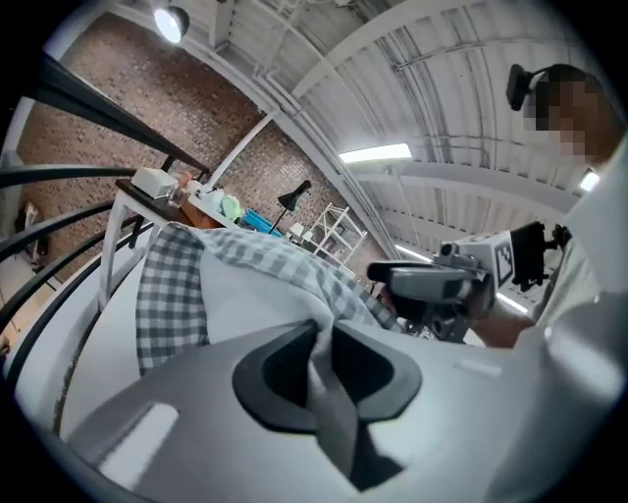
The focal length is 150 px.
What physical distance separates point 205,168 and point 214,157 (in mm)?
423

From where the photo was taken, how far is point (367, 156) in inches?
71.15

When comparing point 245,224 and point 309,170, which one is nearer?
point 245,224

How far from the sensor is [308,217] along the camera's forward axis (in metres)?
3.271

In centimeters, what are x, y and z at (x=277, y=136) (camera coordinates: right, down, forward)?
(-76.4, -206.9, 232.6)

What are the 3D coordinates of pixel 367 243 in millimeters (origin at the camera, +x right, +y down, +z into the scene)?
(1557, -140, 4577)

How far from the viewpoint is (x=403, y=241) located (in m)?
4.778

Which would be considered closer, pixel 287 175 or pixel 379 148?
pixel 379 148

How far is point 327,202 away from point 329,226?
1.838 ft

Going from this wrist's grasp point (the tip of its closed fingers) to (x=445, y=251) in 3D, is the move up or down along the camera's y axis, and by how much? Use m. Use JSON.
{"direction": "up", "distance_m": 0.047}

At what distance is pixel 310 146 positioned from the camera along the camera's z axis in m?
2.689

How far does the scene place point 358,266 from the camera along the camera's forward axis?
4768 millimetres

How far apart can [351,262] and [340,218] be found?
200.7 centimetres

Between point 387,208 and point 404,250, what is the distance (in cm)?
130.6

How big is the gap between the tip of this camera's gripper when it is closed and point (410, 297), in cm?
8.2

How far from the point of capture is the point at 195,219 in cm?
52.8

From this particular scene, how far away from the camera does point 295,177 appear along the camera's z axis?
280.8 cm

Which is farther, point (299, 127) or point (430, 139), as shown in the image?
point (299, 127)

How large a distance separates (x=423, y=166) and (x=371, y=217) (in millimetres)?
2324

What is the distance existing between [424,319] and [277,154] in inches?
121.31

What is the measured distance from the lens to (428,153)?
5.403 feet

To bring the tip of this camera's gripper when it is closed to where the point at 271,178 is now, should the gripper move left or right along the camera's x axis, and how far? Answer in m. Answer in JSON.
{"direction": "left", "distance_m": 0.892}

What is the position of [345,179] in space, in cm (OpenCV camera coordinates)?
(63.1, -157.0, 320.9)

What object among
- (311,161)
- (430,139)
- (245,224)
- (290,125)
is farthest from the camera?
(311,161)

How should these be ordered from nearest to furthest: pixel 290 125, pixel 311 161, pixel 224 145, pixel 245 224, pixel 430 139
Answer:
pixel 245 224 → pixel 430 139 → pixel 224 145 → pixel 290 125 → pixel 311 161

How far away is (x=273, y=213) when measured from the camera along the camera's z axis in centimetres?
283.1

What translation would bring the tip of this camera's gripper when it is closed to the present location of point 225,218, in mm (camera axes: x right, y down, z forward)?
(-398, -175, 448)
